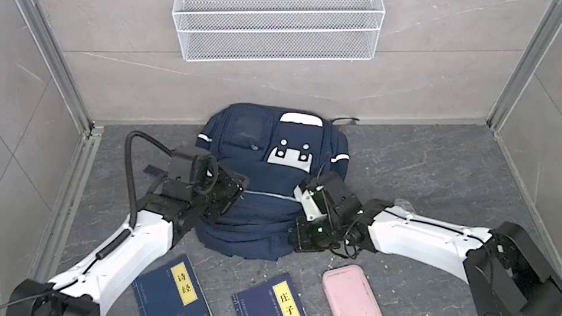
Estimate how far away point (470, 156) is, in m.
1.165
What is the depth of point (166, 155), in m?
1.161
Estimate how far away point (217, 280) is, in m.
0.929
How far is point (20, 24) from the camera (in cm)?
97.6
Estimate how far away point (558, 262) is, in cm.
101.8
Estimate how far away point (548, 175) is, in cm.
108.2
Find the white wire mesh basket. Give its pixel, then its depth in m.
(215, 20), 0.915 m
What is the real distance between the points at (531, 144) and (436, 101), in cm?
26.4
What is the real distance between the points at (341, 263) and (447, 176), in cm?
39.3
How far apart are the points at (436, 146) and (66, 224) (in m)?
0.982
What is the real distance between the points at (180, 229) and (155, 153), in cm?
57.1
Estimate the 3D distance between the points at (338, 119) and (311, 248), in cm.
50.6
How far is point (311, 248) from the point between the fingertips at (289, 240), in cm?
10.6
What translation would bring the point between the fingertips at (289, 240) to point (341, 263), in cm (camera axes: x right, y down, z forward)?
11.6, 5.8, 2.9
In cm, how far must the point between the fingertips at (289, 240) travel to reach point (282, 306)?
13.6
